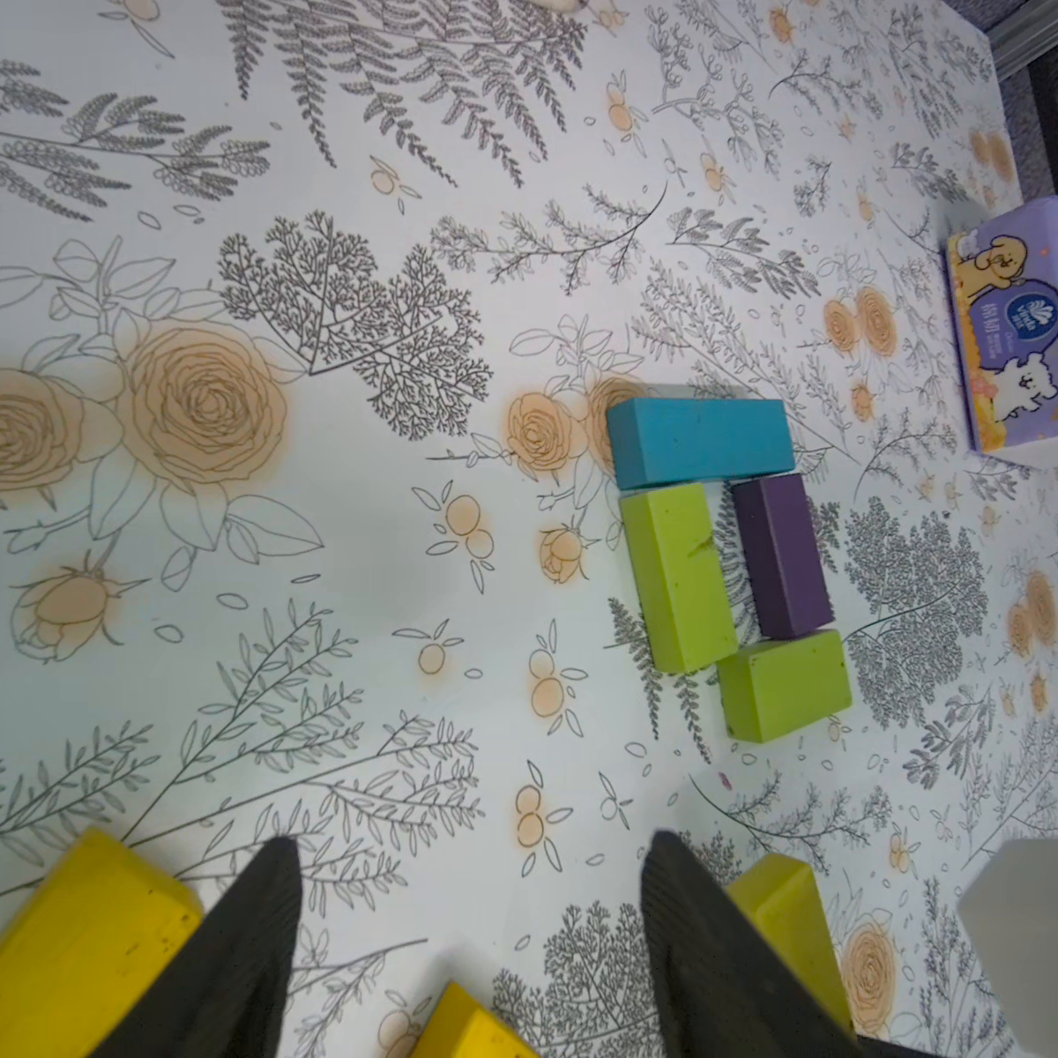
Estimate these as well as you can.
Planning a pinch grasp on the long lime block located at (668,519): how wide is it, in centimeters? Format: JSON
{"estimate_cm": 3.2}
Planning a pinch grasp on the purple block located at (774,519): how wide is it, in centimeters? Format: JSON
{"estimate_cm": 3.0}
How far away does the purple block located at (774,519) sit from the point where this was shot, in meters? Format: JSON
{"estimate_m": 0.238}
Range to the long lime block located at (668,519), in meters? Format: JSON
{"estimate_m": 0.208}
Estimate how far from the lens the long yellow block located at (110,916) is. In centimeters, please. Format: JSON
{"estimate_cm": 11.6}
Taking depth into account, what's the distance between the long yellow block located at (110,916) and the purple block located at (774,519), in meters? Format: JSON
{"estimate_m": 0.241}
